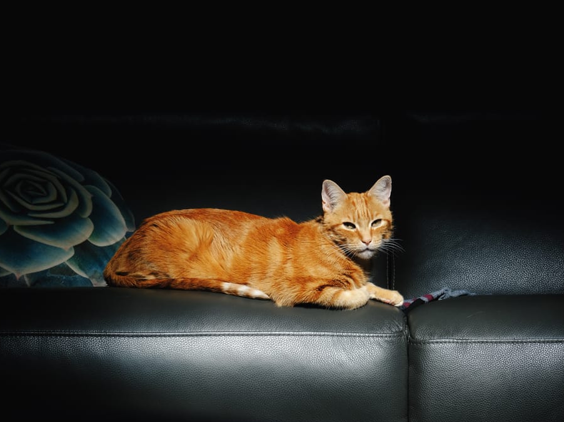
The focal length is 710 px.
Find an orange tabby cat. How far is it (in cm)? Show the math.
Pixel: (266, 251)
Edges: (109, 263), (392, 243)
Size in the image = sqrt((392 - 109)^2 + (263 - 243)^2) = 284 px
Actual size: about 48.4 cm
Depth = focal length * actual size / size in the image = 710 * 48.4 / 284 = 121.0 cm
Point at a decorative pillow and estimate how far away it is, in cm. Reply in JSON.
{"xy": [30, 217], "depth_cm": 123.8}
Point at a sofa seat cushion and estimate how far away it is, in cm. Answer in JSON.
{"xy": [179, 359], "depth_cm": 94.4}
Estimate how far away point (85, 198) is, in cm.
127.5
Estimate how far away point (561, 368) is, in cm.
91.4
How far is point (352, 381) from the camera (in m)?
0.935
